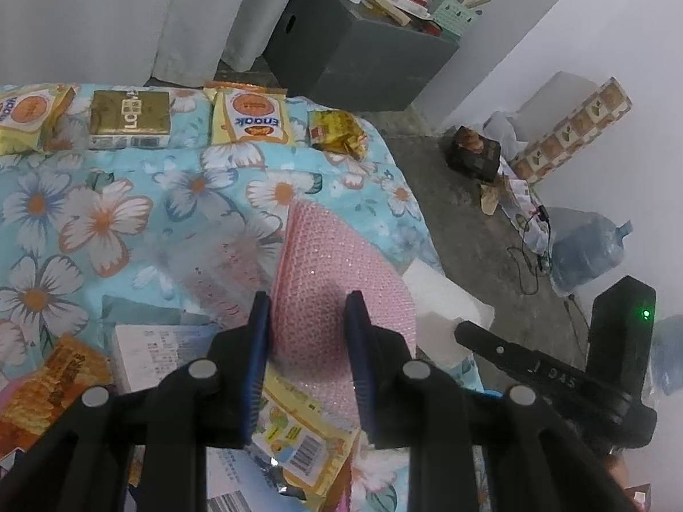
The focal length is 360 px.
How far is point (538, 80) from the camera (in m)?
1.317
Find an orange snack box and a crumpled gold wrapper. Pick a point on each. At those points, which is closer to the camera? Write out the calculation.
Orange snack box: pixel (33, 407), depth ~ 11.6 cm
Crumpled gold wrapper: pixel (338, 135), depth ~ 34.5 cm
Comparison: 11.6 < 34.5
Closer: orange snack box
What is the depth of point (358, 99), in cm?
117.7
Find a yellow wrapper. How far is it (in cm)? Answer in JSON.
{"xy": [303, 448], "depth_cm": 14.5}
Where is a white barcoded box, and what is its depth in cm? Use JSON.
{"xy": [246, 511], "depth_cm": 11.3}
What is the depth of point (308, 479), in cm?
12.9
